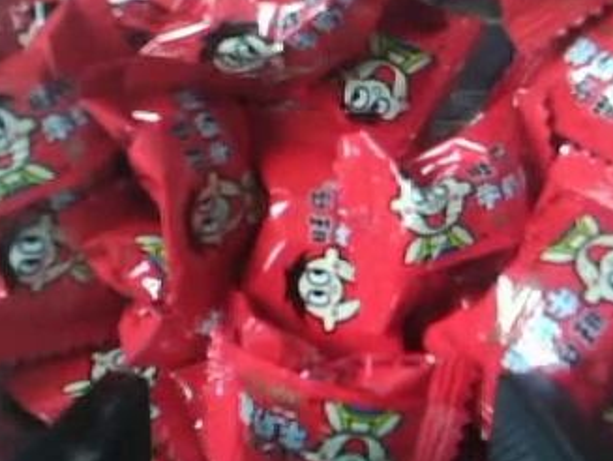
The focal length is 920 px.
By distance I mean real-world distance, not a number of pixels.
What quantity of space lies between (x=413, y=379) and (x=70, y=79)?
67mm

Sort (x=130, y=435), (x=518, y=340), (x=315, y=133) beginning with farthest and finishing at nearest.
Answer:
(x=315, y=133) → (x=518, y=340) → (x=130, y=435)

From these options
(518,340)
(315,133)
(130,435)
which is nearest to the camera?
(130,435)

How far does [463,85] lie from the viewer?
0.478ft

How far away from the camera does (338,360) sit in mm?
142

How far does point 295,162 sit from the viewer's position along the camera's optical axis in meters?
0.150

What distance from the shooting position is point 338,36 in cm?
13.0

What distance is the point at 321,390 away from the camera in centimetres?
13.3

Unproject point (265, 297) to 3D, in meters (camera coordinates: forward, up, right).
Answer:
(0.151, -0.011, -0.007)

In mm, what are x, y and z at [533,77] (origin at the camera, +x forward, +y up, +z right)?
(144, 24, 36)

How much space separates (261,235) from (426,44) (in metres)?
0.041

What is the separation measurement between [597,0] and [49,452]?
0.318 ft

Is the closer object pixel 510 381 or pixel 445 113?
pixel 510 381

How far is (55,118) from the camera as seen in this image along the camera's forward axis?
136 millimetres

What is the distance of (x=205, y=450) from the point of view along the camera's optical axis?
15.4 cm

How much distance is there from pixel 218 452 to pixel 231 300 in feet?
0.080

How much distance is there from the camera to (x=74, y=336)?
159 millimetres

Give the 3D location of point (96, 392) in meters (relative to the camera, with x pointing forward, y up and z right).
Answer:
(0.108, -0.019, -0.024)

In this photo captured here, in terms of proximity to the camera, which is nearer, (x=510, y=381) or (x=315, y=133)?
(x=510, y=381)

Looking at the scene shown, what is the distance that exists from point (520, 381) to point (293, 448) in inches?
1.59

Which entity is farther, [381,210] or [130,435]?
[381,210]

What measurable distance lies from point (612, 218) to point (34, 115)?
0.275 ft

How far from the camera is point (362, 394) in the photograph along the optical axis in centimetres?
13.3
